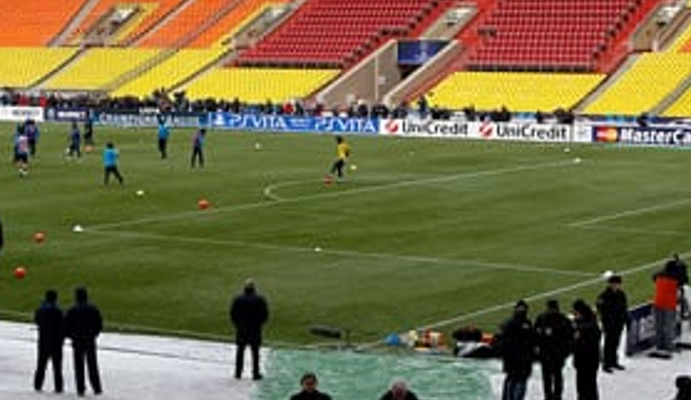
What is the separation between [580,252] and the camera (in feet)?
111

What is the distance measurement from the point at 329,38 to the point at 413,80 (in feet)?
18.5

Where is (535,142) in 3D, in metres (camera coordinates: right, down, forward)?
(6.19, -1.87, 62.19)

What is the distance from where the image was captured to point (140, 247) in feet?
110

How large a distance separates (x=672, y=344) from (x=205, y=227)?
14.3m

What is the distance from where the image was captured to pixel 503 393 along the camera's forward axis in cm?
2062

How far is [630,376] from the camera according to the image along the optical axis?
22.6m

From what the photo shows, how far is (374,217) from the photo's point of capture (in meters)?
38.9

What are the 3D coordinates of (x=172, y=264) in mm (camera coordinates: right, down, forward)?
(-2929, 1097, 31631)

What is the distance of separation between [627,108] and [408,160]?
53.0ft

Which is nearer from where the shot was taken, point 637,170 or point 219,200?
point 219,200

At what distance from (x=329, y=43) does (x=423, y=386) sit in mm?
57197

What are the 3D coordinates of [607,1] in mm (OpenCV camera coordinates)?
(10569, -8054, 77367)

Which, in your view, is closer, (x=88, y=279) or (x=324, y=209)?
(x=88, y=279)

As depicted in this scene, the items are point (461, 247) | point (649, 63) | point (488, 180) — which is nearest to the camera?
point (461, 247)

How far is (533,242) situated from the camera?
35.0m

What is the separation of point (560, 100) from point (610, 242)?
3421cm

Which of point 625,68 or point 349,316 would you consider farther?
point 625,68

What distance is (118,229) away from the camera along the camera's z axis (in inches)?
1418

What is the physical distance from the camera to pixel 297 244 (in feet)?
112

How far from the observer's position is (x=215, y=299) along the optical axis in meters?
28.1

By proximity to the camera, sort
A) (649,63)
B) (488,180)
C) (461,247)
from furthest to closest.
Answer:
(649,63) > (488,180) > (461,247)

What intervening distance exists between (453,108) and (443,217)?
31695 millimetres
